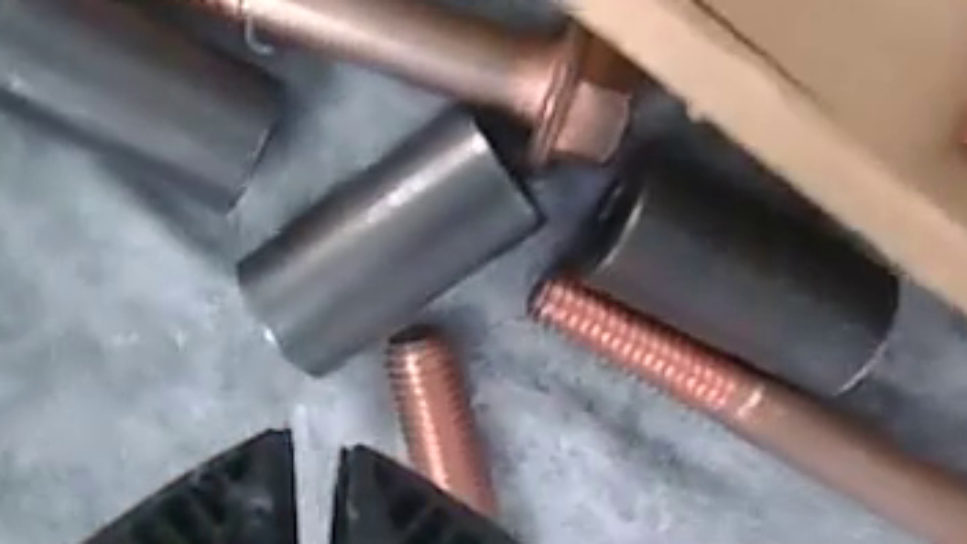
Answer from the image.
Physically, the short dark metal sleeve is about 3 cm in length.
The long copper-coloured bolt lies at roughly 14 cm from the camera.
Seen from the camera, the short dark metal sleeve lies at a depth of 14 cm.
